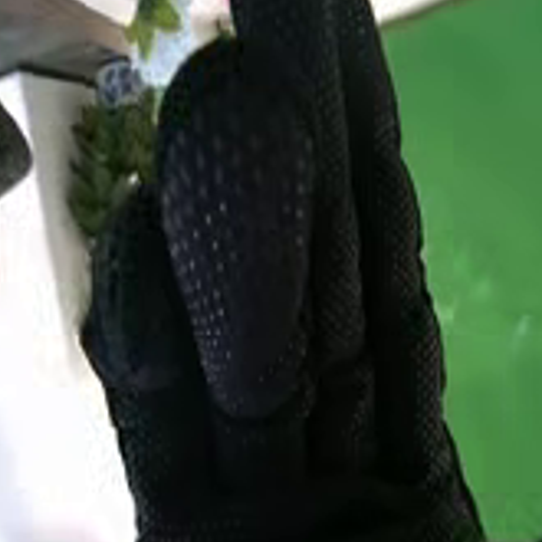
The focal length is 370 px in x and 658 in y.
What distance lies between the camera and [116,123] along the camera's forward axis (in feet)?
9.382

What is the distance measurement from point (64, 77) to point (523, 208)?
3117 millimetres

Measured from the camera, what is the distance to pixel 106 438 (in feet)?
9.733

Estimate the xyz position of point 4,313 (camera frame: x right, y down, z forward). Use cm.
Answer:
(-188.3, 17.2, 276.4)

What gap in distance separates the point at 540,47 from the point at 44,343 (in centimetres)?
304.8

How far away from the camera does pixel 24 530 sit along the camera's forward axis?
288.6 cm

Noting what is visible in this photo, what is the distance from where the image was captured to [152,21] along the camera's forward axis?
0.791 ft

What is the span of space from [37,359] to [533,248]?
3.073 m

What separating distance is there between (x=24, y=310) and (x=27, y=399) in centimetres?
36.8

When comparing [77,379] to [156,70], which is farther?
[77,379]

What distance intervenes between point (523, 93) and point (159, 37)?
1.513 ft

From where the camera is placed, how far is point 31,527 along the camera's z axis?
2.874 metres

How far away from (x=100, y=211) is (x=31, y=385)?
0.850m

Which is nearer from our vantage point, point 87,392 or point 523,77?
point 523,77

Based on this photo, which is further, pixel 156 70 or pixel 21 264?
pixel 21 264

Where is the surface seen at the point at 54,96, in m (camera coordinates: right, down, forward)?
(-1.557, -0.706, 2.796)

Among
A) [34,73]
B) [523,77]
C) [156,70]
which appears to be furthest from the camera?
[34,73]

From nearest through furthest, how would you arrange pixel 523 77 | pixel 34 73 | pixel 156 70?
pixel 156 70, pixel 523 77, pixel 34 73

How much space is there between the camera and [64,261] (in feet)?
9.102

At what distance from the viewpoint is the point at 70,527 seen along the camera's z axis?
9.276 ft

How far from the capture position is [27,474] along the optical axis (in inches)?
111.97

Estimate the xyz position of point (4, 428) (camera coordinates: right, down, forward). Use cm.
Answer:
(-193.9, 65.1, 283.9)

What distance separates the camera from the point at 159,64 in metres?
0.247
